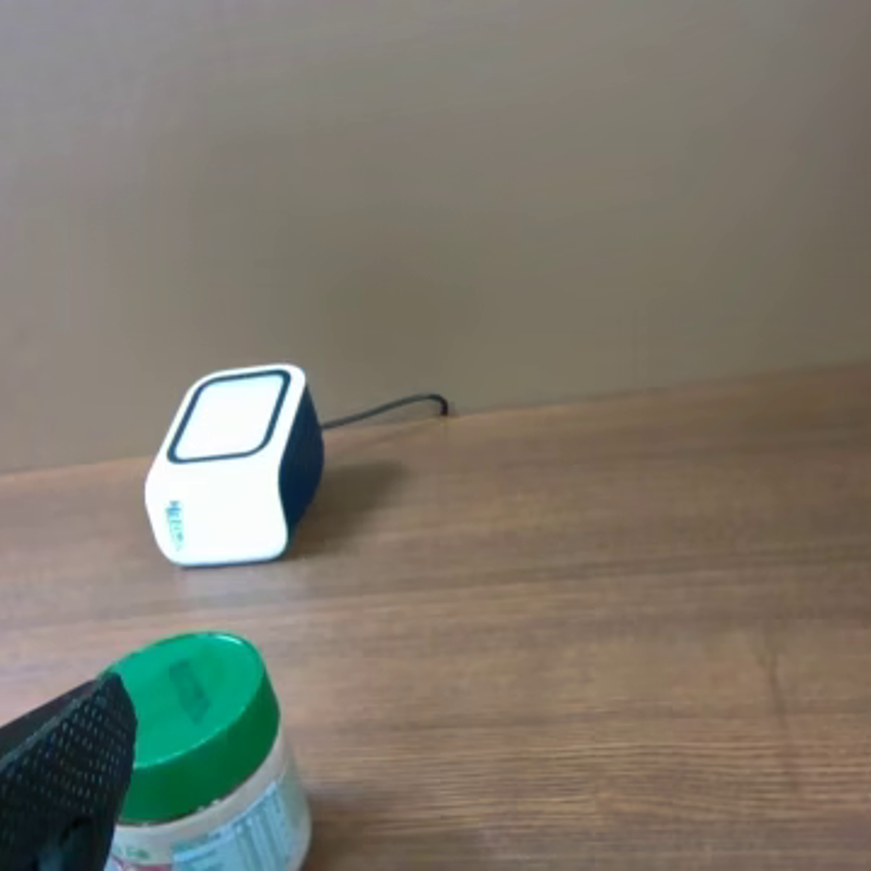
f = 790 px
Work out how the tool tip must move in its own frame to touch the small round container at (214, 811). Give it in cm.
left 9.2; down 13.5; forward 9.7

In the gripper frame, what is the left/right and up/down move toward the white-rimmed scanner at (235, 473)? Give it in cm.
left 16.9; down 14.9

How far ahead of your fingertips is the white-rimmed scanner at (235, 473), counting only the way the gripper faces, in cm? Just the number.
35.0

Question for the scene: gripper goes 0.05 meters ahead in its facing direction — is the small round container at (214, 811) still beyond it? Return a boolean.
true

